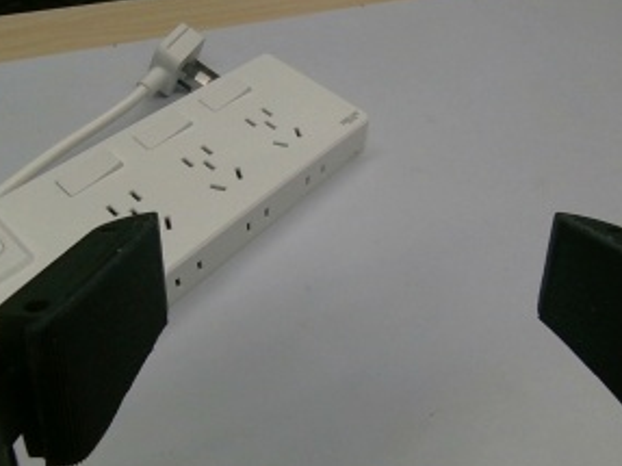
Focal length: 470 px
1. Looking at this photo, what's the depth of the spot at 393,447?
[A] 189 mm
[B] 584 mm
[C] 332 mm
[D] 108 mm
A
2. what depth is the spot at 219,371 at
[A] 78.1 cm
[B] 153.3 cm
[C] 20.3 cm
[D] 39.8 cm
C
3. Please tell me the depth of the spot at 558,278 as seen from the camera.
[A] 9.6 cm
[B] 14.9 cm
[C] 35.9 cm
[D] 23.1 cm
A
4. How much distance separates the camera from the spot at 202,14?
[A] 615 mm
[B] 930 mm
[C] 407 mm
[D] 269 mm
C
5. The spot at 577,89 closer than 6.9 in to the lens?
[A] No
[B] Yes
A
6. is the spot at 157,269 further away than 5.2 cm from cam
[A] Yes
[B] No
A
